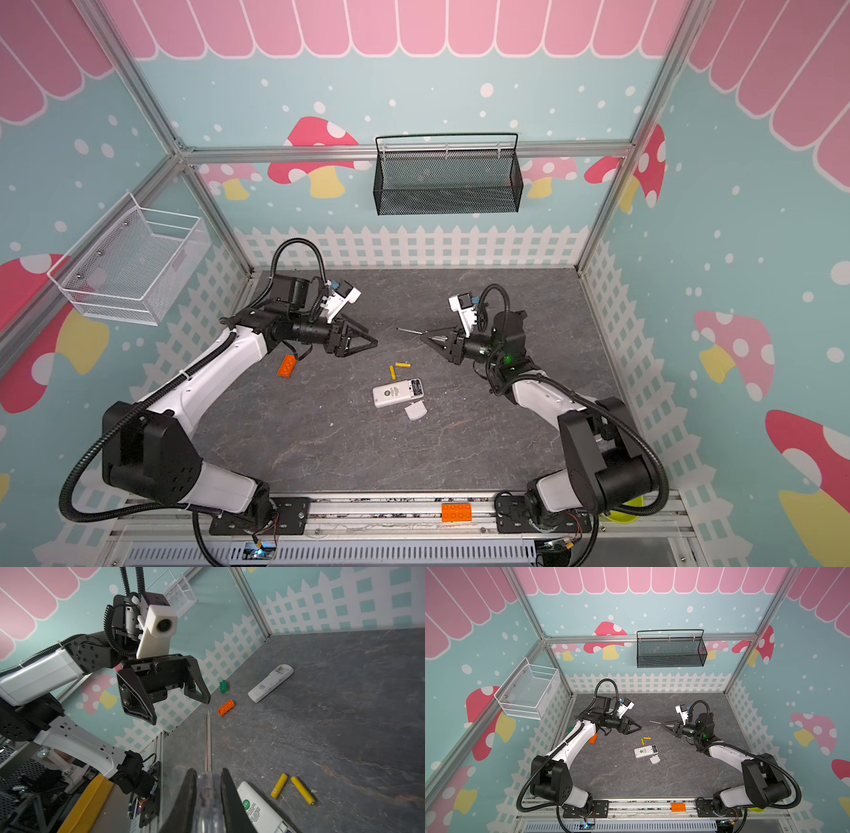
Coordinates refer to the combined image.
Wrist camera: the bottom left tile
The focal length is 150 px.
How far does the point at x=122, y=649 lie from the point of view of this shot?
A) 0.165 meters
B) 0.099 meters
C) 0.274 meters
C) 0.274 meters
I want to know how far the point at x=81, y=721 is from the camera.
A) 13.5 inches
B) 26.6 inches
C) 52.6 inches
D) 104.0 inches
B) 26.6 inches
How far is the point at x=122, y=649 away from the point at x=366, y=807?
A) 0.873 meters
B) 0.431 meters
B) 0.431 meters
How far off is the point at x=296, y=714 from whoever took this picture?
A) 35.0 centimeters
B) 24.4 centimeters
A) 35.0 centimeters
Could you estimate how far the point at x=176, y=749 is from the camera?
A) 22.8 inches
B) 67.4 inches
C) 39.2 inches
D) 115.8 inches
A) 22.8 inches
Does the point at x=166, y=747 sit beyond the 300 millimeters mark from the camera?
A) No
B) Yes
B) Yes
